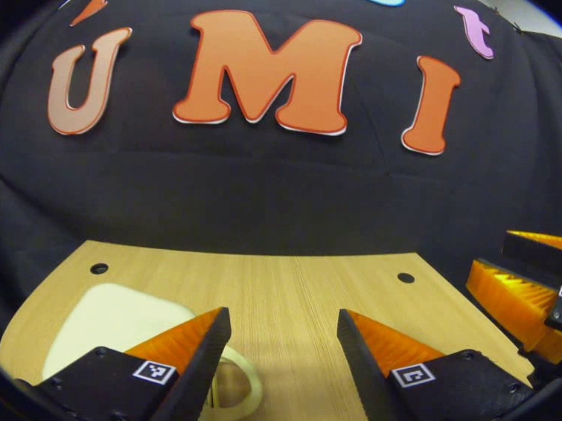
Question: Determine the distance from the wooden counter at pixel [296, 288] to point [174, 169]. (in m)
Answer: 0.445 m

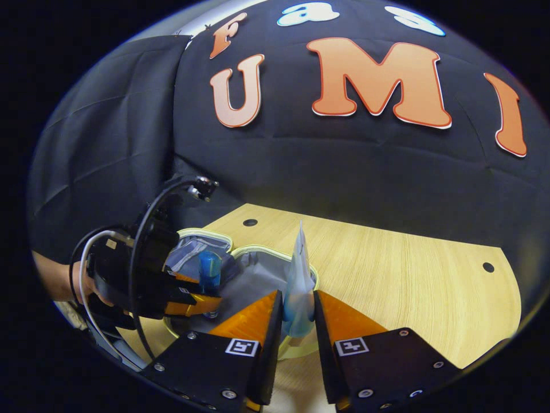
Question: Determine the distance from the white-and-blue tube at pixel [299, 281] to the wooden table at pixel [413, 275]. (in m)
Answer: 0.418 m

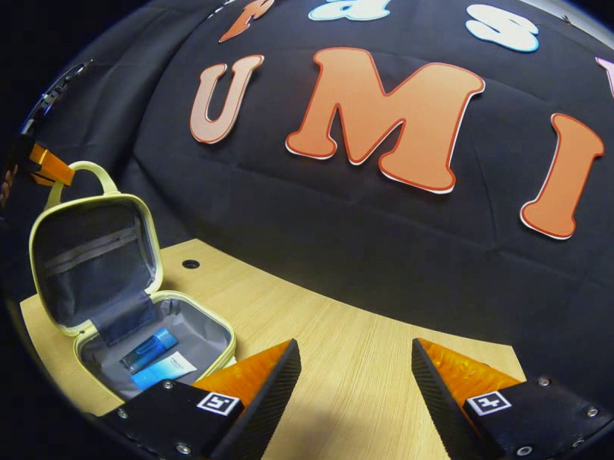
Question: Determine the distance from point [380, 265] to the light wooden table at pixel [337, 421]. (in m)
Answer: 0.385 m

